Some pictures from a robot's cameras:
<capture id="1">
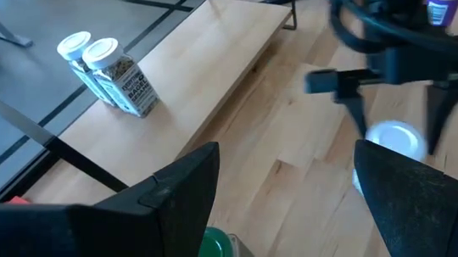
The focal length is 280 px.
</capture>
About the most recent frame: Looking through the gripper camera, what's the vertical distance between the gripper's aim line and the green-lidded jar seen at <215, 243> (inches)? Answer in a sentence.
Offset is 4.3 inches down.
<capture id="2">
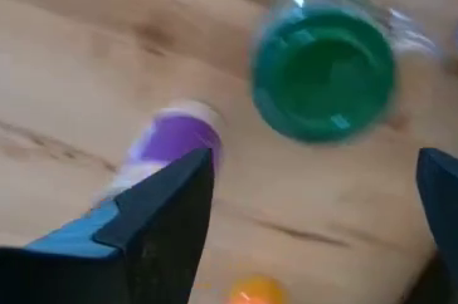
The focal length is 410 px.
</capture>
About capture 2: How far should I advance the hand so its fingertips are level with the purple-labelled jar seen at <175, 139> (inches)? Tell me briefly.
Around 3.4 inches forward.
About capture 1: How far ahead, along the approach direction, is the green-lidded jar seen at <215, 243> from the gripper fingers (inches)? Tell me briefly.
Estimated 2.3 inches.
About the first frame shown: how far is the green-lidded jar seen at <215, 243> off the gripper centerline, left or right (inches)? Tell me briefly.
Maybe 1.7 inches to the left.
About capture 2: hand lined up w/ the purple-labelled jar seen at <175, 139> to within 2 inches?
no
